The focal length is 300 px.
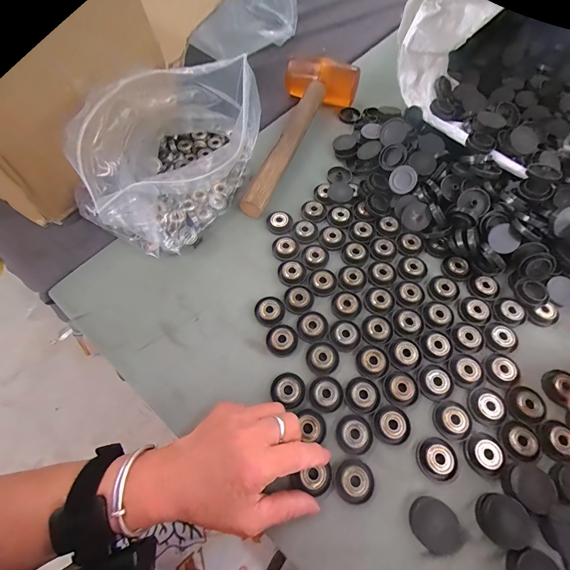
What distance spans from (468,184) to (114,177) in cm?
39.9

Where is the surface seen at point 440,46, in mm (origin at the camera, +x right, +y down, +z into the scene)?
(218, -334, 428)

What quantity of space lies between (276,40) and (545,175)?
1.543 feet

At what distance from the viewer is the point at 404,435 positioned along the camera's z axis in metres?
0.267

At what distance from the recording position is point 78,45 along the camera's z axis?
273mm

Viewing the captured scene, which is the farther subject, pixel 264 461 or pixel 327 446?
pixel 327 446

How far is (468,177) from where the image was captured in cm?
36.3

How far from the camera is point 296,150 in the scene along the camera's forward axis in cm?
41.6

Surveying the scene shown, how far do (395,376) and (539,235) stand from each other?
22.7 cm

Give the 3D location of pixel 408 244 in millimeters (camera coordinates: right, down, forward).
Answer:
(146, -48, 362)

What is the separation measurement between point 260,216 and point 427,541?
1.139 feet

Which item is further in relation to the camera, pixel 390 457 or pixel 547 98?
pixel 547 98

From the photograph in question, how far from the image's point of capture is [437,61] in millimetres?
440

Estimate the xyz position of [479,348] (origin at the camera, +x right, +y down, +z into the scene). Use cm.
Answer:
(19.5, 6.3, 30.6)

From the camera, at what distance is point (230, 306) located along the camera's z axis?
0.329m

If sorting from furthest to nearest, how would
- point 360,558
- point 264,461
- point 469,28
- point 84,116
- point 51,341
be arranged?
point 51,341
point 469,28
point 84,116
point 360,558
point 264,461

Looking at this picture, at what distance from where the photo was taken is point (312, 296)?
32.8 cm

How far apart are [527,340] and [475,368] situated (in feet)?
0.247

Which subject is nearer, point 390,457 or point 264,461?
point 264,461

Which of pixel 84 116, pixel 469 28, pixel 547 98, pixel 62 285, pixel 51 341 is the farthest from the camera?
pixel 51 341

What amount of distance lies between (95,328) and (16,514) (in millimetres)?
166

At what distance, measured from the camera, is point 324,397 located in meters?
0.279

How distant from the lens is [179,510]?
219mm
